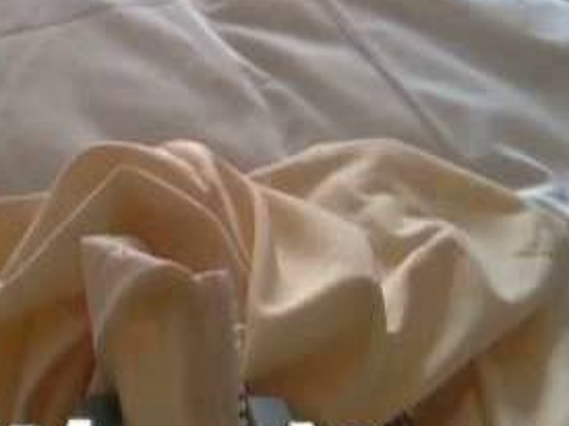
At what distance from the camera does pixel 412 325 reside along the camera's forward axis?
0.278 m

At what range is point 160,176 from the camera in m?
0.258

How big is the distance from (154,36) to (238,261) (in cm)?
23.4

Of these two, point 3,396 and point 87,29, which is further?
point 87,29

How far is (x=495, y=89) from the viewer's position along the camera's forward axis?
0.463 meters

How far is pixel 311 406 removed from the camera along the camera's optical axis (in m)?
0.246

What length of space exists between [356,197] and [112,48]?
18.7cm

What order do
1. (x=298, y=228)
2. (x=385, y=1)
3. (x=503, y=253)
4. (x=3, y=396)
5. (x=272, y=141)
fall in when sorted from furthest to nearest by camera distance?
(x=385, y=1) → (x=272, y=141) → (x=503, y=253) → (x=298, y=228) → (x=3, y=396)

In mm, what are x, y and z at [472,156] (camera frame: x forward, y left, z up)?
(416, -105, 25)

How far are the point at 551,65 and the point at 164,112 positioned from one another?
26.3 cm

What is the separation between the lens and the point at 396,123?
428 millimetres

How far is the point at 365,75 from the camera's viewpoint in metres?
0.454

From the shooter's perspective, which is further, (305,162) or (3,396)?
(305,162)

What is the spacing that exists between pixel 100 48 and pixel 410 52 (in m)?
0.209

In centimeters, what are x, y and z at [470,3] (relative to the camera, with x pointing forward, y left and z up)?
(52.3, -13.1, 11.6)

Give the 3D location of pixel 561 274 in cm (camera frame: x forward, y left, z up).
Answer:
(32.5, -11.8, -2.0)

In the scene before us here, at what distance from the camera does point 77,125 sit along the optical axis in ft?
1.245

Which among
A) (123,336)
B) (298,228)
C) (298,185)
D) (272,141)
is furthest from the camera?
(272,141)

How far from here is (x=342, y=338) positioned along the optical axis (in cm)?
25.2

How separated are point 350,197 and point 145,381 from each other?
180 mm

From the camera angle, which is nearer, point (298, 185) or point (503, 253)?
point (503, 253)

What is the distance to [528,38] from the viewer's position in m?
0.505

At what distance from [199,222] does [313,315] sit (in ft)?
0.157
